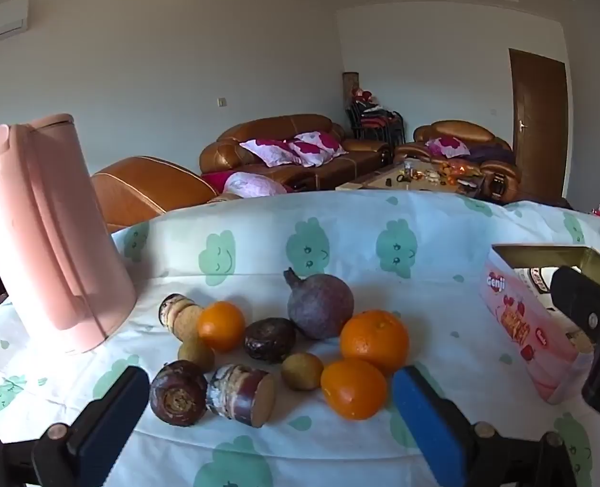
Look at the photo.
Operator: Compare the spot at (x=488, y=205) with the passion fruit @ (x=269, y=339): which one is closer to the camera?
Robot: The passion fruit @ (x=269, y=339) is the nearer one.
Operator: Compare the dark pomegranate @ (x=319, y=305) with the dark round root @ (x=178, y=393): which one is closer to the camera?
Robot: The dark round root is the nearer one.
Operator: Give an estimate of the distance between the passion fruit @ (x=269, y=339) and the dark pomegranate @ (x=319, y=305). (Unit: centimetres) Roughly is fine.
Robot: Roughly 4 cm.
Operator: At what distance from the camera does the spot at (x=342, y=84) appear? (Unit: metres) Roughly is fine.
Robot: Around 4.10 m.
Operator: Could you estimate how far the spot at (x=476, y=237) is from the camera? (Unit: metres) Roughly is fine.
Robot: It's roughly 0.28 m from the lens.
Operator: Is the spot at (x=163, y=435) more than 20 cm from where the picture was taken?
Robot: No
